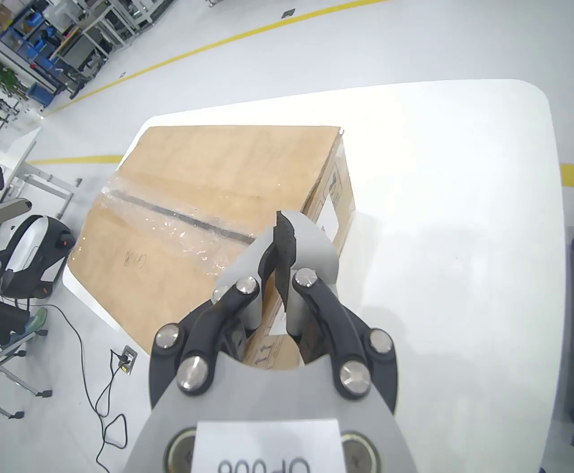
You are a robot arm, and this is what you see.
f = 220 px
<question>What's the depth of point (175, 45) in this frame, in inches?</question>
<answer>102.3 inches</answer>
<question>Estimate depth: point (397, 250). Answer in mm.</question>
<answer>275 millimeters</answer>
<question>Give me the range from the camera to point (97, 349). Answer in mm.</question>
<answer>1243 millimeters</answer>
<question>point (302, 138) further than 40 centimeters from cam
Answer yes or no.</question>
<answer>no</answer>
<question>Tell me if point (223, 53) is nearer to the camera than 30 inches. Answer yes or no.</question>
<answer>no</answer>
